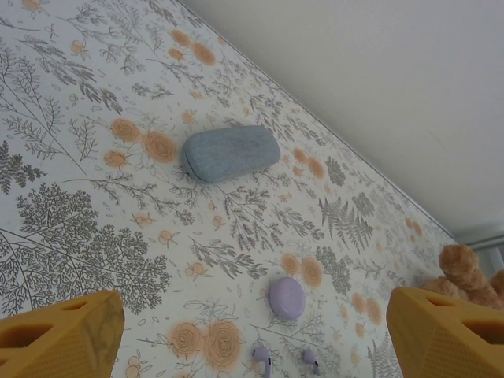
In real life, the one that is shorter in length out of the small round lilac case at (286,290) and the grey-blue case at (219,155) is the small round lilac case.
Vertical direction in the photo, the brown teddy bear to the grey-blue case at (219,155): up.
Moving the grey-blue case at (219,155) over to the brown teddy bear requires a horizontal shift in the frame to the right.
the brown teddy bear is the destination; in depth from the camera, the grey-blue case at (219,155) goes farther
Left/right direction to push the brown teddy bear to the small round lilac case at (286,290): left.
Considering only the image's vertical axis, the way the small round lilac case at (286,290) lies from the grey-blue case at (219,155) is down.
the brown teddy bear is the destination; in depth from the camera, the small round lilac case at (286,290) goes farther
